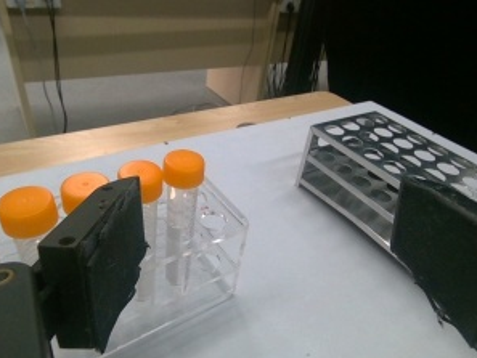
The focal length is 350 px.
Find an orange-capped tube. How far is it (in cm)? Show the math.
Position in the image: (81, 185)
Edge pixels: (62, 200), (97, 172)
Span in the image = √((97 - 62)² + (200 - 172)²) = 45 px
Actual span ≈ 1.9 cm
Depth = focal length · actual span / span in the image = 350 · 1.9 / 45 = 14.8 cm
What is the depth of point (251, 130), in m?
0.47
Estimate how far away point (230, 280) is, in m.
0.27
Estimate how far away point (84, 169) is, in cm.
35.9
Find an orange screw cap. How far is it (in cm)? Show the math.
Position in the image: (138, 166)
Edge pixels: (128, 162), (161, 195)
Span in the image = √((161 - 128)² + (195 - 162)²) = 47 px
Actual span ≈ 2.2 cm
Depth = focal length · actual span / span in the image = 350 · 2.2 / 47 = 16.4 cm
